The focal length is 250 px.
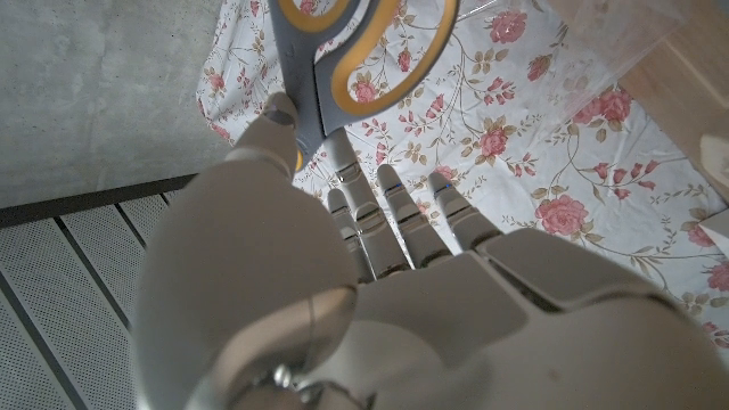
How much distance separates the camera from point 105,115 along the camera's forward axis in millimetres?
964

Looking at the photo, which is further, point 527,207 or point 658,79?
point 527,207

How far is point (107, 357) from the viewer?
0.942 meters

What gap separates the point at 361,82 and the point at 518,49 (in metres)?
0.355

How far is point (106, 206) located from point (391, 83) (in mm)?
1415

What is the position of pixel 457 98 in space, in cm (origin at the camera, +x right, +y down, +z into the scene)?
(22.9, -24.0, 58.9)

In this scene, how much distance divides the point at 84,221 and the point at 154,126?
0.482 metres

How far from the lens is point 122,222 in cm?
120.5

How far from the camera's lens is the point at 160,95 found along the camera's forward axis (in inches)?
41.48

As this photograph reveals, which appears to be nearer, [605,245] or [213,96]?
[605,245]

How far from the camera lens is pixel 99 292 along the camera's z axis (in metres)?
1.022

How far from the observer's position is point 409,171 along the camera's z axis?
26.78 inches

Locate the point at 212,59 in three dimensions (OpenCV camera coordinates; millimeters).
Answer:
(-532, -506, 926)

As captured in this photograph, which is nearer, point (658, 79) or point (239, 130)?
point (658, 79)

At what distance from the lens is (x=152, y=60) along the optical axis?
0.934m

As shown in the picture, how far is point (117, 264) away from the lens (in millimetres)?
1107

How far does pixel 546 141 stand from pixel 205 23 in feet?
3.873
